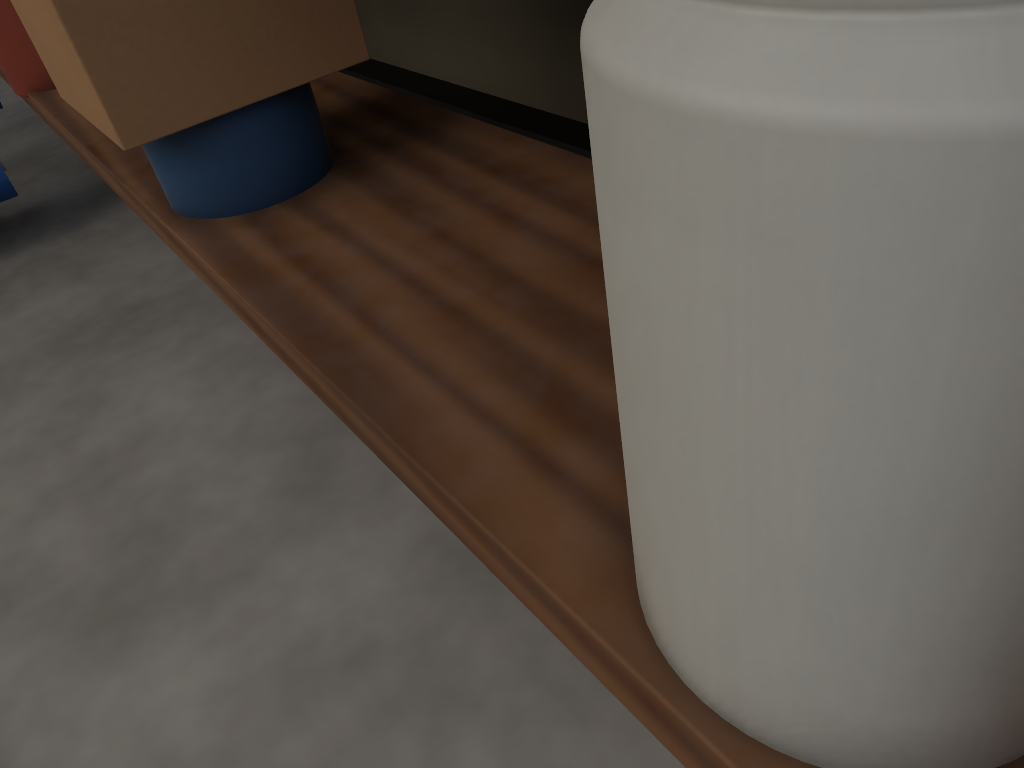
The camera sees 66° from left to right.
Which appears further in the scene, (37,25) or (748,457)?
(37,25)

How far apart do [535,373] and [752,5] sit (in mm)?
331

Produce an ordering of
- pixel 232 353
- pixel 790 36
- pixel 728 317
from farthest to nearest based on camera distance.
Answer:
pixel 232 353
pixel 728 317
pixel 790 36

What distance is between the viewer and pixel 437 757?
0.808m

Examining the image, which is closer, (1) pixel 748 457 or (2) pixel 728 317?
(2) pixel 728 317

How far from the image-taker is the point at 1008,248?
0.142 m

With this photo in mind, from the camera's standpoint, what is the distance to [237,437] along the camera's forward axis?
126.9 cm

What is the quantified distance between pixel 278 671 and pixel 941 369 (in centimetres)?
90.4

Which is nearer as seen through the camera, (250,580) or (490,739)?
(490,739)

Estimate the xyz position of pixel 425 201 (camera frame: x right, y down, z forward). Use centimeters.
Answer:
(-7.5, -15.9, 68.7)

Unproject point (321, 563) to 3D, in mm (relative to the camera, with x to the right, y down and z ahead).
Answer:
(-250, 236, 1035)

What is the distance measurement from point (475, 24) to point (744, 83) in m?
1.100

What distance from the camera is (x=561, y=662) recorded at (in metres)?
0.868

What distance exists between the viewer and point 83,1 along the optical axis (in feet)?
1.855

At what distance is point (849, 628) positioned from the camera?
0.733 ft

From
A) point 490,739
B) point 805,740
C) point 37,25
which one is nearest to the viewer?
point 805,740

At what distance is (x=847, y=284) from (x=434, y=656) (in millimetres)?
827

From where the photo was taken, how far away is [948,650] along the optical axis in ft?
0.719

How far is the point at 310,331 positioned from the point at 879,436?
1.447 feet

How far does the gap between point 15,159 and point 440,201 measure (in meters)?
2.550

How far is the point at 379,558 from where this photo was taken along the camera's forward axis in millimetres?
1025

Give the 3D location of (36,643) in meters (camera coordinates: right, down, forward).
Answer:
(-0.609, 0.332, 1.009)

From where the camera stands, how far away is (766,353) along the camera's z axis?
0.588 ft
